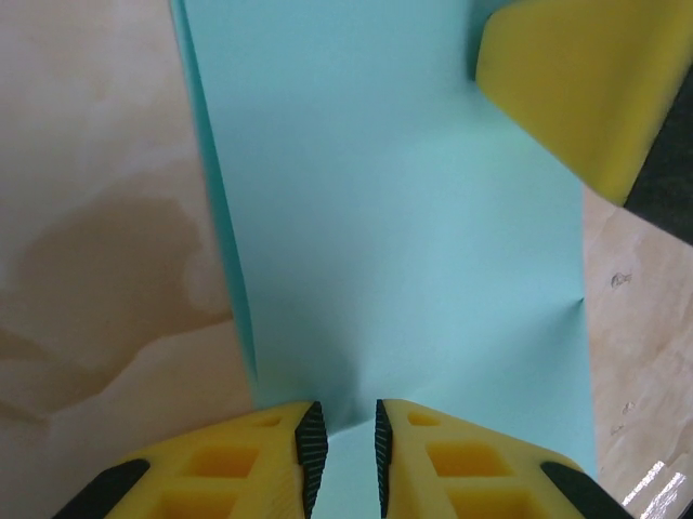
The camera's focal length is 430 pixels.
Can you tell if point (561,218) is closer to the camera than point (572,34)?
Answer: no
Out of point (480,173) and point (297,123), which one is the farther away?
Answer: point (480,173)
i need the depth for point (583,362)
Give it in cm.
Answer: 15 centimeters
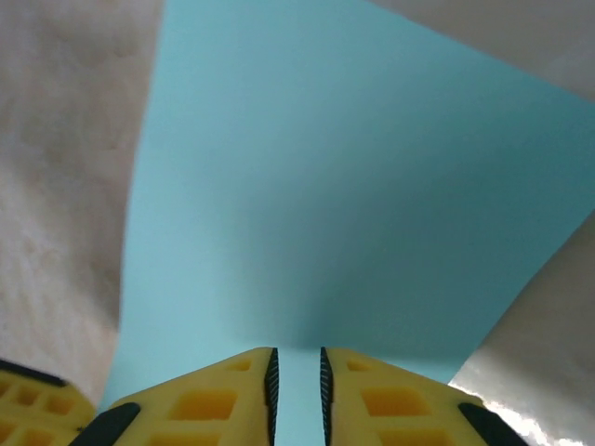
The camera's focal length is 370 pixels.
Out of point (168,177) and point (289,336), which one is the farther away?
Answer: point (168,177)
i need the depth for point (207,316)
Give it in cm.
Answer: 16 centimeters
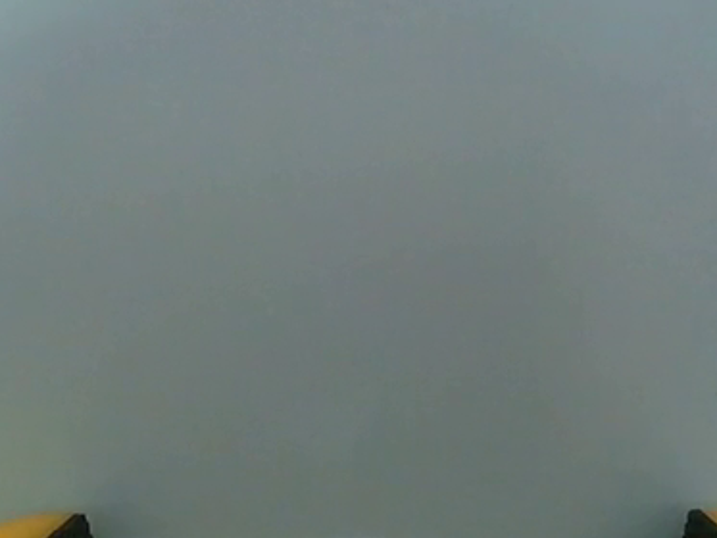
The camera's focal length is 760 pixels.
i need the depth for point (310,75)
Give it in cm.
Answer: 9 centimeters
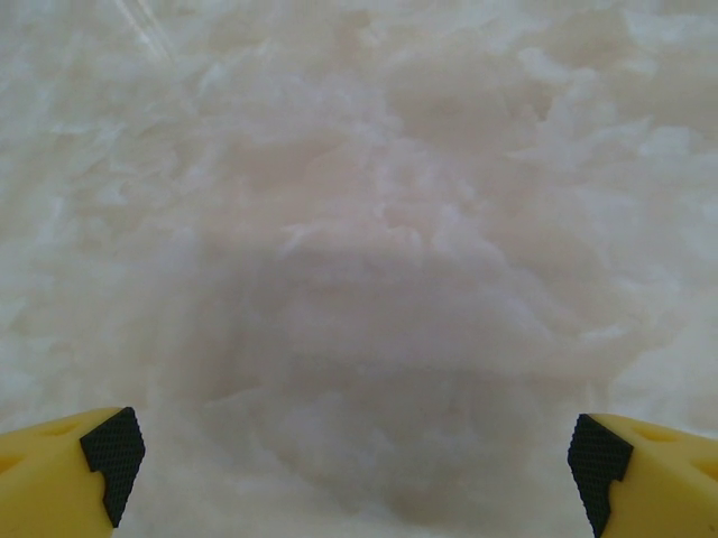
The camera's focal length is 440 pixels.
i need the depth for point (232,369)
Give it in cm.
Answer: 16 centimeters
